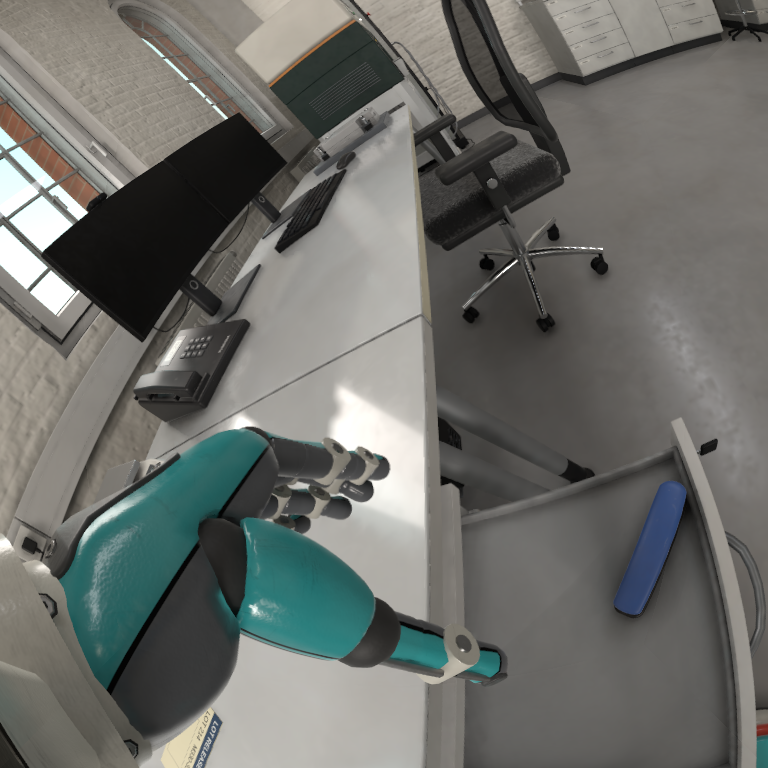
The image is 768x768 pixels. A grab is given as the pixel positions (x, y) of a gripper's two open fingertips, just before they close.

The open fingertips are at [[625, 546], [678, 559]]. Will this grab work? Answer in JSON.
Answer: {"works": true}

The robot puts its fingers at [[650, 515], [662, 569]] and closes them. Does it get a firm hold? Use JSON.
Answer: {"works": false, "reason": "too_narrow"}

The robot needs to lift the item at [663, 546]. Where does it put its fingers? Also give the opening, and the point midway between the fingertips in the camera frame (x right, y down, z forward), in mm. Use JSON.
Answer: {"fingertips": [[629, 542], [676, 558]], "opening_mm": 57, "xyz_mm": [278, 172, 303]}

